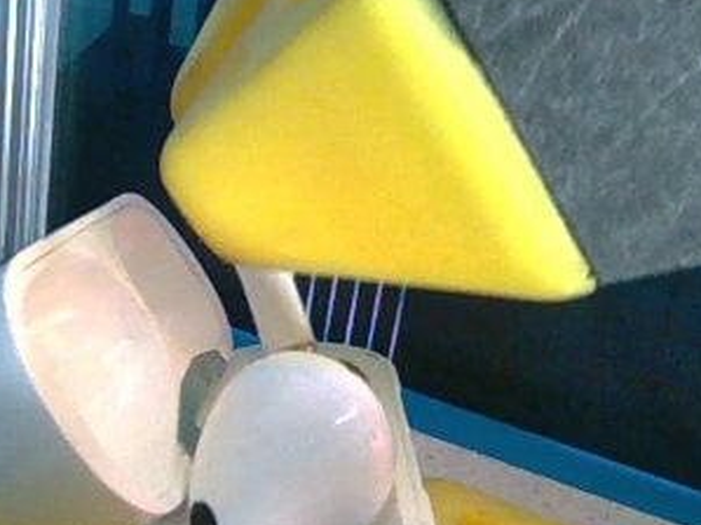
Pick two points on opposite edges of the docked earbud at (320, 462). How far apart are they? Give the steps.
True size: about 1.4 cm
Edges: (193, 462), (395, 462)
Size in pixels = 395 - 193 = 202 px
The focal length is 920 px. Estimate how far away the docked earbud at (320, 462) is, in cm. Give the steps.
Distance = focal length * true size / size in pixels = 920 * 1.4 / 202 = 6.4 cm
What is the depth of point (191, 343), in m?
0.081
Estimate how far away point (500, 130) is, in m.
0.068
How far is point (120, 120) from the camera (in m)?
0.774
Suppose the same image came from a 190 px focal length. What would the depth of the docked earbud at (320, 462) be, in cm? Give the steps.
Distance = focal length * true size / size in pixels = 190 * 1.4 / 202 = 1.3 cm
